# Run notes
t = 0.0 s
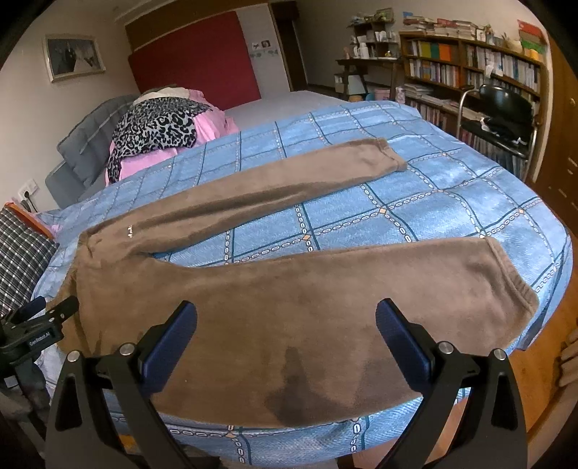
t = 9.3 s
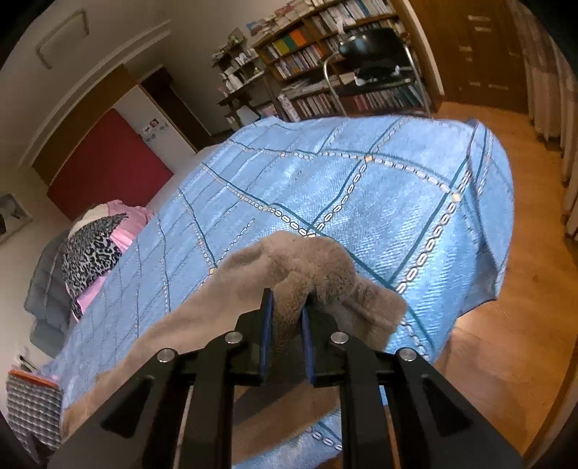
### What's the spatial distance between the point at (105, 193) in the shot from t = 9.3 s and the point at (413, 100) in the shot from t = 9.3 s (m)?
Around 4.0 m.

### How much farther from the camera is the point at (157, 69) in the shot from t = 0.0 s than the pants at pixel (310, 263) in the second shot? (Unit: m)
2.1 m.

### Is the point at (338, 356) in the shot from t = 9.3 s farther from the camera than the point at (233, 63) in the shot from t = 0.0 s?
No.

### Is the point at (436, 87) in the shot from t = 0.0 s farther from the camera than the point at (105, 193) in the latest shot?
No.

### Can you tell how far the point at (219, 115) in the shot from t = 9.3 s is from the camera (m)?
Around 3.7 m.

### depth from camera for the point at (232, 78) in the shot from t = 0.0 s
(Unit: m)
Around 2.6 m.

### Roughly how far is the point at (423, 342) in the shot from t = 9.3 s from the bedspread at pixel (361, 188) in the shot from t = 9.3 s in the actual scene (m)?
Around 0.2 m.

